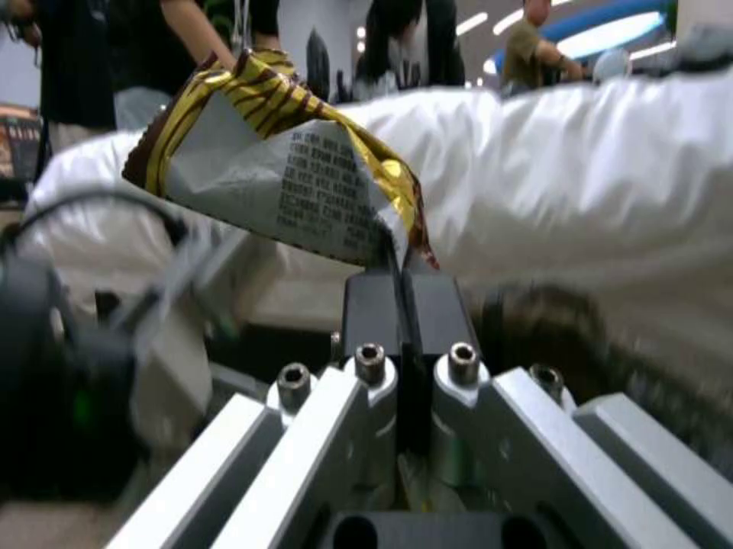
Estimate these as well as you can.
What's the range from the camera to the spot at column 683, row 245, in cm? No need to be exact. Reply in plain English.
The camera depth at the spot at column 683, row 245 is 30 cm.
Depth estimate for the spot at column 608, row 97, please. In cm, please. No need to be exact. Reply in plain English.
The camera is separated from the spot at column 608, row 97 by 33 cm.
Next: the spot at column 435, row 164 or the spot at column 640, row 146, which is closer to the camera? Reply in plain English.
Measured from the camera, the closer of the spot at column 435, row 164 and the spot at column 640, row 146 is the spot at column 640, row 146.
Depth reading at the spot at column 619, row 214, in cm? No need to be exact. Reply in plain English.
The spot at column 619, row 214 lies at roughly 31 cm from the camera.
